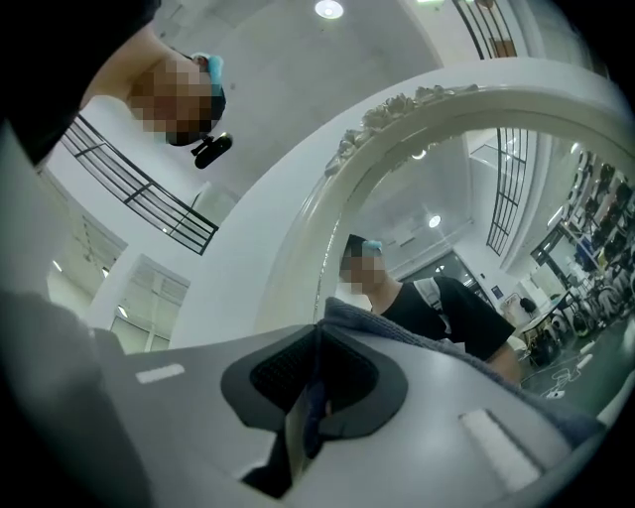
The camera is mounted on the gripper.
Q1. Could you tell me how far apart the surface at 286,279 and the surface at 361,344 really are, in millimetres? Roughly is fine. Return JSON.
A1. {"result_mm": 83}

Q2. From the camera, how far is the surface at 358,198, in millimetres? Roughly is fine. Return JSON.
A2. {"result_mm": 207}

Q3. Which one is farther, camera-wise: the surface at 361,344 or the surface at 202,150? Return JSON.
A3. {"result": "surface at 202,150"}

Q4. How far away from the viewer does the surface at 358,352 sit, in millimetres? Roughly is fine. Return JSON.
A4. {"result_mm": 68}

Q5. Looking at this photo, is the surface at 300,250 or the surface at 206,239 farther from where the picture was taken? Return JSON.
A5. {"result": "surface at 206,239"}

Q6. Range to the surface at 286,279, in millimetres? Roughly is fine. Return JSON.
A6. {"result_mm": 133}

